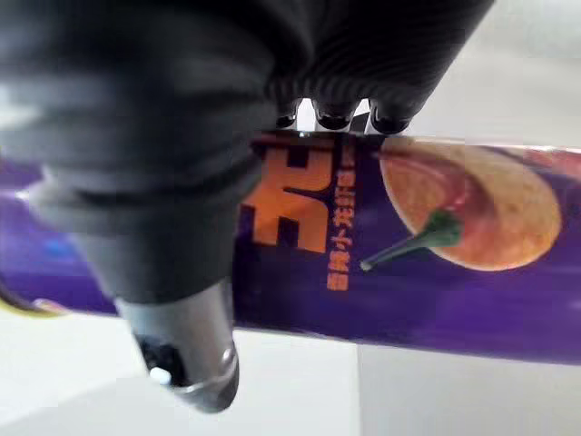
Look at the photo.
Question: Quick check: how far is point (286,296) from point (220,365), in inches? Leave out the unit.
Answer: 1.0

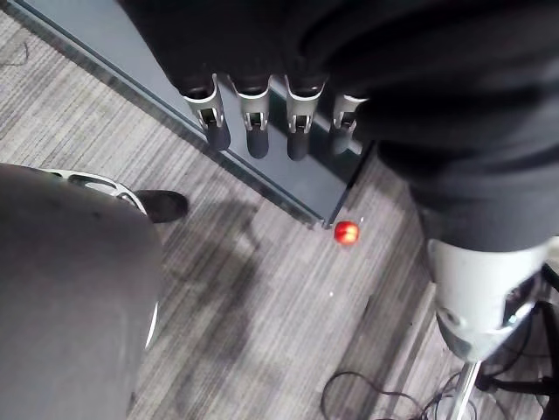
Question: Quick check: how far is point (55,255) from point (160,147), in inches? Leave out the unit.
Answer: 21.3

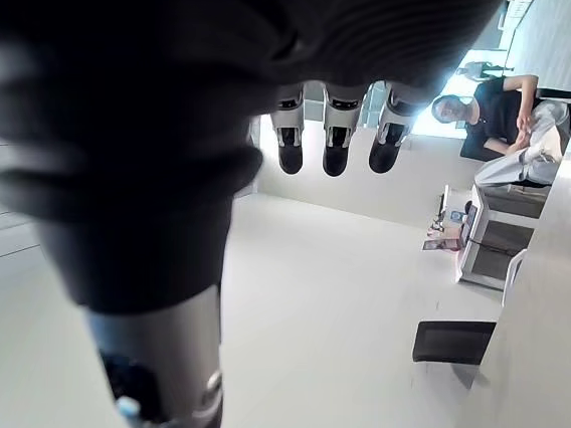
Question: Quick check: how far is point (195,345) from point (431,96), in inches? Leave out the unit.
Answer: 4.2

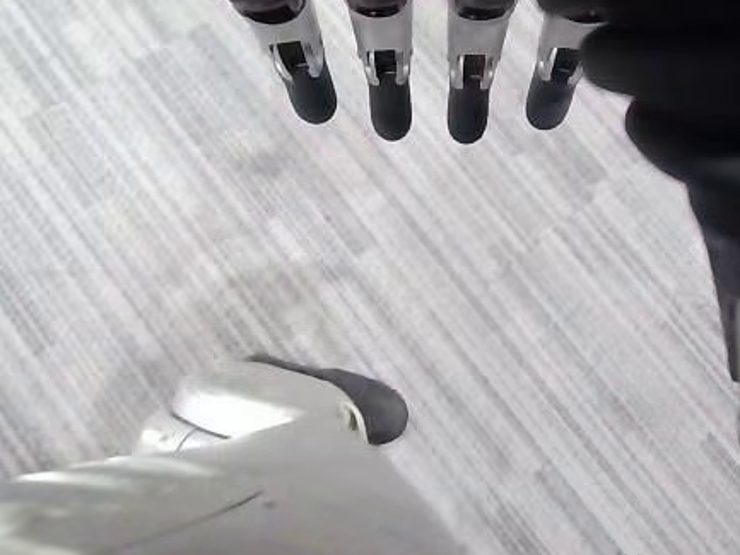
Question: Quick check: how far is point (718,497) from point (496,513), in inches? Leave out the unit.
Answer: 10.6

